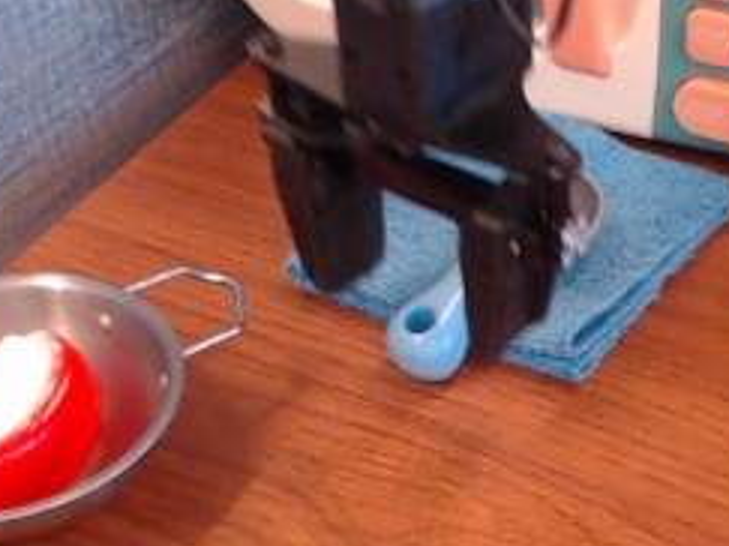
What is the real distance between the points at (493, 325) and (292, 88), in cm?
8.3
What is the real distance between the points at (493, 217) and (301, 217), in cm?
7.1
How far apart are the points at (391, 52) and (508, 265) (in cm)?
5.8
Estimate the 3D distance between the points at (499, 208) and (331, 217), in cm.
6.7
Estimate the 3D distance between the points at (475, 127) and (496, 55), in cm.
2.2
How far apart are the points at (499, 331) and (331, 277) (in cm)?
6.2
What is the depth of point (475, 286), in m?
0.467
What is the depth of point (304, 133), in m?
0.478
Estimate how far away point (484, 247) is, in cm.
45.5
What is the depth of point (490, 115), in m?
0.453
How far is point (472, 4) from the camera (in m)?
0.440
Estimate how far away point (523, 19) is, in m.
0.461
